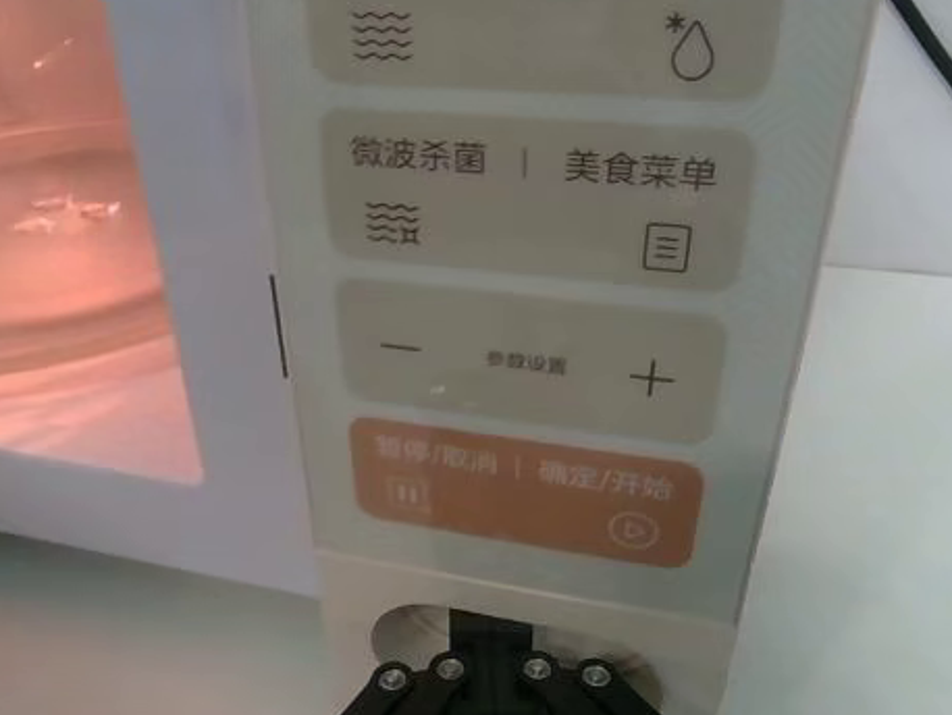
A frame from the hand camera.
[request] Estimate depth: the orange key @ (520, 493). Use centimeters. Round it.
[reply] 14 cm
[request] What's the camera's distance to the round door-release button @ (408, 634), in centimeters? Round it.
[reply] 17 cm
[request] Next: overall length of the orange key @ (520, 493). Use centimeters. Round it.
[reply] 6 cm
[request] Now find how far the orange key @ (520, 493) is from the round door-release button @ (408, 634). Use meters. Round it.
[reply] 0.06 m
